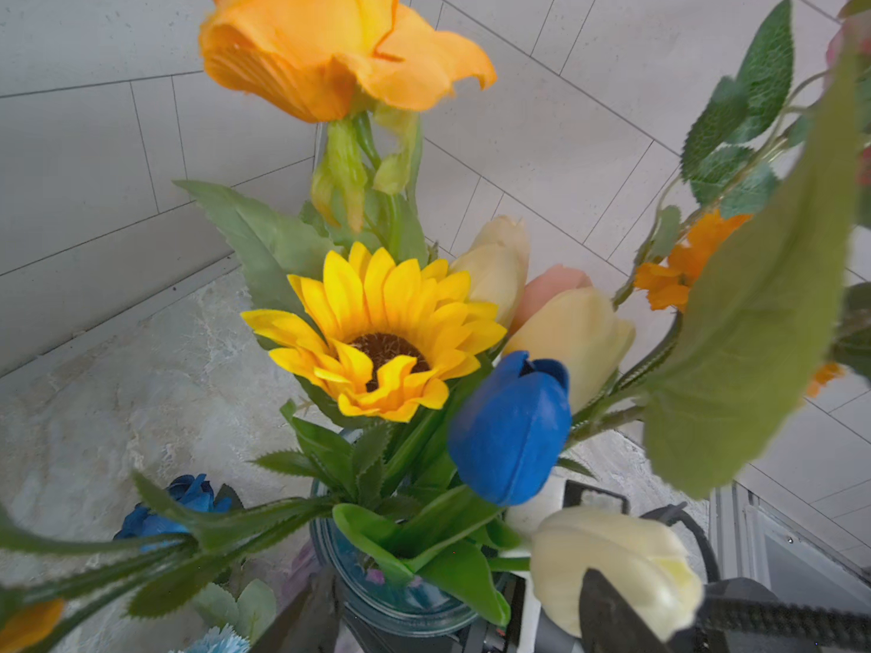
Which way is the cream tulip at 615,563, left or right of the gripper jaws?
Right, no doubt.
